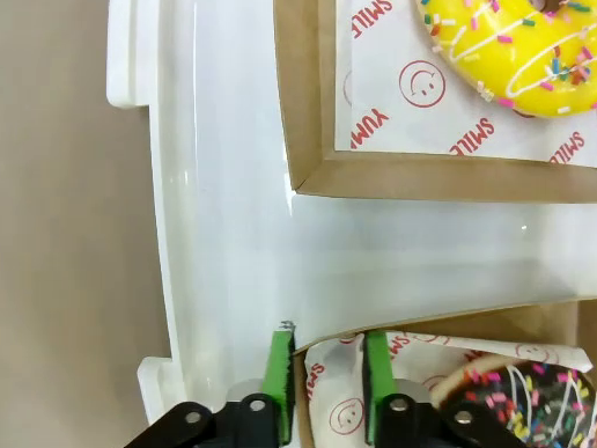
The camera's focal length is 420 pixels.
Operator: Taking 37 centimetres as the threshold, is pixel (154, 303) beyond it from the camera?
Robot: no
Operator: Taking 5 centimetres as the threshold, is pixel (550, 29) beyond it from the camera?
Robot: yes
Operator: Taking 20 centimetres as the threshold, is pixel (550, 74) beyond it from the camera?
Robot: no
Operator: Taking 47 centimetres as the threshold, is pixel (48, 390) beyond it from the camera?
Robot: no
